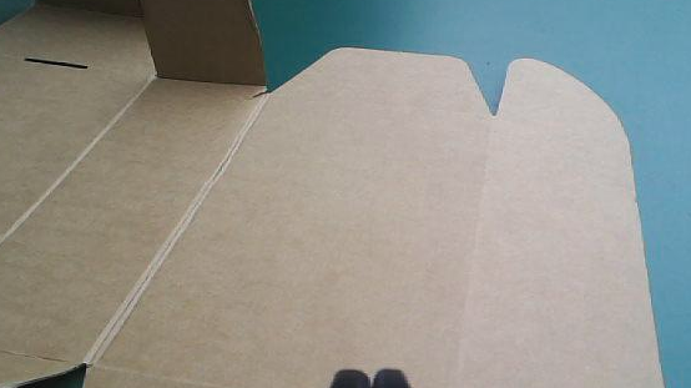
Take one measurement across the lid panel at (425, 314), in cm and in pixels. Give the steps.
Physical span: about 28.4 cm
Endpoints: (132, 314), (651, 314)
Span in pixels = 651 - 132 = 519 px
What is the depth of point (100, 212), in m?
0.397
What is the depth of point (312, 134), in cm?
46.5
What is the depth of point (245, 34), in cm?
47.5
